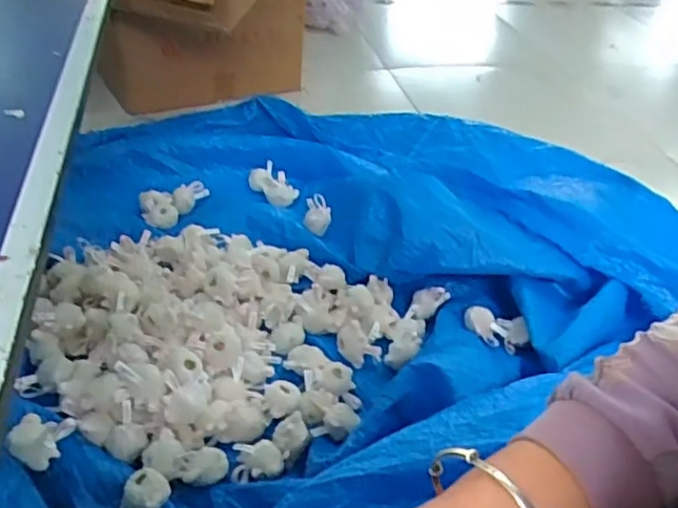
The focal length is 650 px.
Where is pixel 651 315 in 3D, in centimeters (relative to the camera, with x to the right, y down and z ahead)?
(50.8, 10.0, 106.0)

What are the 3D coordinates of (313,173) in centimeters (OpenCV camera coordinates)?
(-5.3, -16.9, 137.6)

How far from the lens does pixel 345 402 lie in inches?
37.53

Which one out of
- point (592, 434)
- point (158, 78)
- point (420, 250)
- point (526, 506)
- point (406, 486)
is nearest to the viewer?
point (526, 506)

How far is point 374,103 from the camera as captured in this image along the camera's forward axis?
2.00 metres

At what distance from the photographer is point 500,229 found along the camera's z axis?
112.1 centimetres

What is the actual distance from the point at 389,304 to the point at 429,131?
57.2cm

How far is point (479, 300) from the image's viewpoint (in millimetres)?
1174

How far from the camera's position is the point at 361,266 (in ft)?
3.69

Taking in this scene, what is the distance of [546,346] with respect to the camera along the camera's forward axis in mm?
994

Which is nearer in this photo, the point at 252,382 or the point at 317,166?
the point at 252,382

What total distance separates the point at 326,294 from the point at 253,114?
59.0 centimetres

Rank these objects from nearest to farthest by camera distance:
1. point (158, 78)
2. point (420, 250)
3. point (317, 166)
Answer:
point (420, 250), point (317, 166), point (158, 78)

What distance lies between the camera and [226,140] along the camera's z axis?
4.482ft

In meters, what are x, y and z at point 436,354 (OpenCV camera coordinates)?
(0.137, 0.141, 0.917)

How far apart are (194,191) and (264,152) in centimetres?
17.7

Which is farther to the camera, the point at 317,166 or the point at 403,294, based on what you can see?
the point at 317,166

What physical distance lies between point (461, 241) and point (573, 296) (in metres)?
0.22

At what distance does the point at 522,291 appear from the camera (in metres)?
1.07

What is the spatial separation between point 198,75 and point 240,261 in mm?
684

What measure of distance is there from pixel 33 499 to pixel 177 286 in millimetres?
386

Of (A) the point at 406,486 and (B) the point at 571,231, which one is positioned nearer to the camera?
(A) the point at 406,486

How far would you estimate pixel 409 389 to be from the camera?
876 mm
